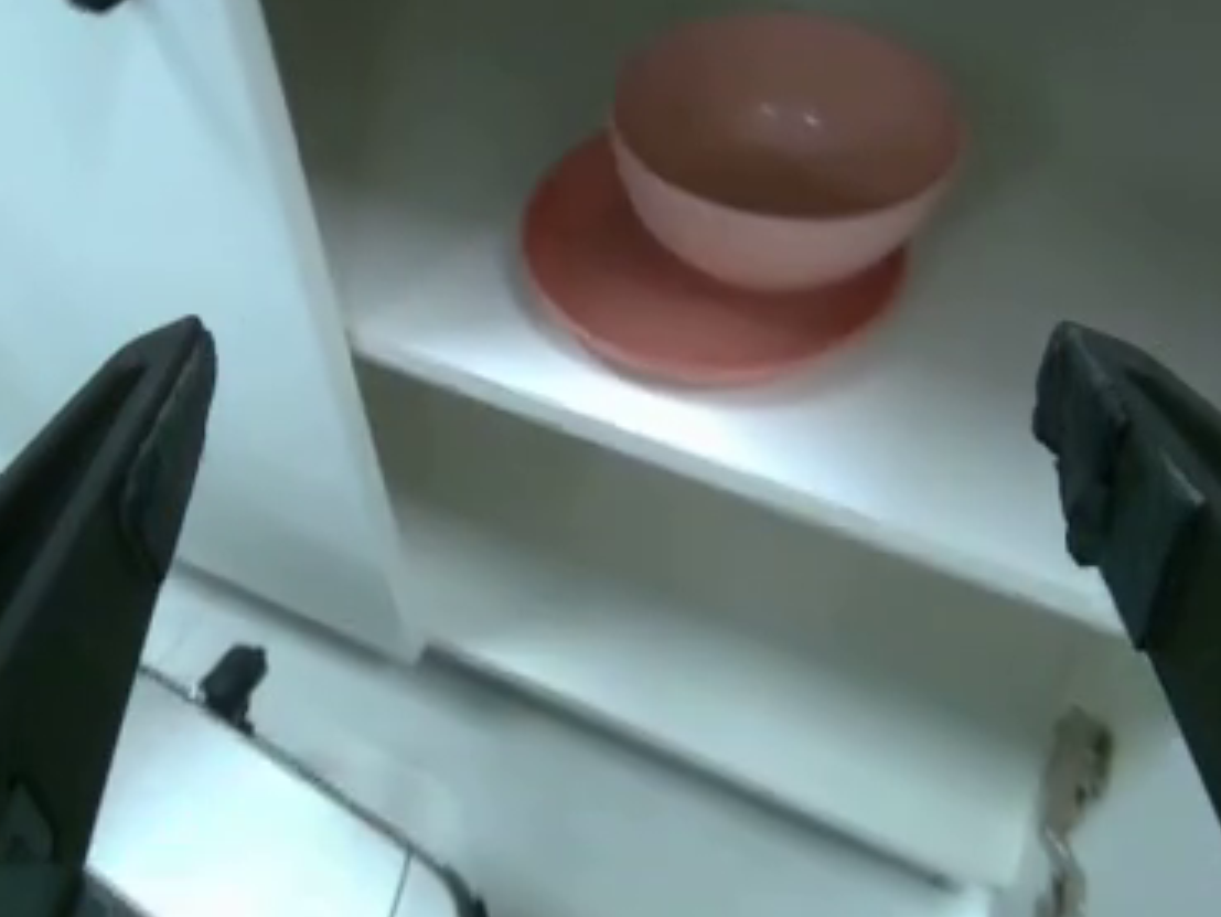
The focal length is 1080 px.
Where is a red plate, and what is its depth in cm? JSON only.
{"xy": [699, 299], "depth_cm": 44.2}
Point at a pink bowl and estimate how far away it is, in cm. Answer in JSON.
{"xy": [782, 144], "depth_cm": 48.7}
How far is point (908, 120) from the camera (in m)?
0.444
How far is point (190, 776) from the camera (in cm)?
51.7
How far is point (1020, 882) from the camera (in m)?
0.553
